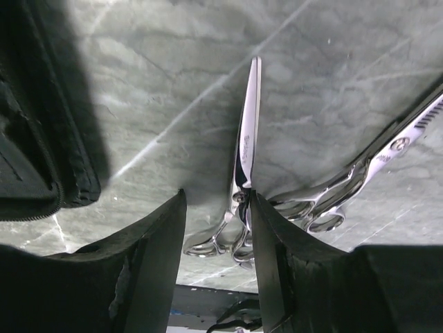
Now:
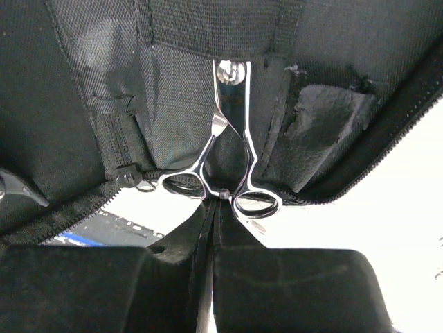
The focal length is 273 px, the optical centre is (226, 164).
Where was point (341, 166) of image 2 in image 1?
[77, 162]
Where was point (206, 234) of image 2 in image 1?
on the gripper
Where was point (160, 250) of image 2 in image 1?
on the gripper
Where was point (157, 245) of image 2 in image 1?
on the gripper
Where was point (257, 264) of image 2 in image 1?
on the gripper
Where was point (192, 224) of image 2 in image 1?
on the gripper
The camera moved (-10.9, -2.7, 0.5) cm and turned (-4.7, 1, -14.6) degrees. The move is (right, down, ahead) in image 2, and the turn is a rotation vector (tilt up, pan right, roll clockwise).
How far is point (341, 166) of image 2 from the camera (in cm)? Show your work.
Same point in image 1: (77, 162)
Lens distortion: small
Without the rotation = (77, 162) rotated by (4.7, -1, 14.6) degrees = (78, 101)
Disparity in x = 78 - 341 = -263 px
Pixels from centre = 78 - 226 = -148 px
Depth = (focal length · move right - pixels from centre · move ahead) / disparity = (273 · (-10.9) - (-148) · 0.5) / (-263) = (-2975.7 - (-74)) / (-263) = -2901.7 / (-263) = 11.0 cm
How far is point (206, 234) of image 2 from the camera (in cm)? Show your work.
Same point in image 1: it moves with the camera, so can't triangulate
Depth by eye ≈ 8.8 cm
